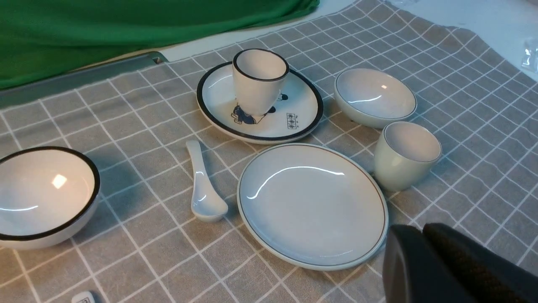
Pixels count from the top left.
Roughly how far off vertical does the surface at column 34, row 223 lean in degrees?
76°
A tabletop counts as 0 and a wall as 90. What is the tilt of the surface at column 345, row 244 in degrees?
12°
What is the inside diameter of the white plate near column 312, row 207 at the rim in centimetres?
17 cm
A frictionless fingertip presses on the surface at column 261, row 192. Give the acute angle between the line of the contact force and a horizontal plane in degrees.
80°
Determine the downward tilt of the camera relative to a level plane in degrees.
46°
